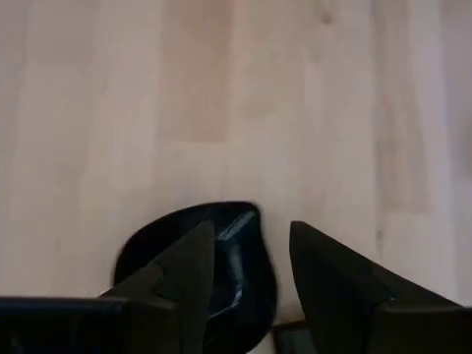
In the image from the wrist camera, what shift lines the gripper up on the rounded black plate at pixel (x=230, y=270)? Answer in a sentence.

Jog 0.0 inches to the left and 1.9 inches down.

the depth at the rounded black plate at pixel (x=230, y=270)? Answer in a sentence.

It's about 6.7 inches away.

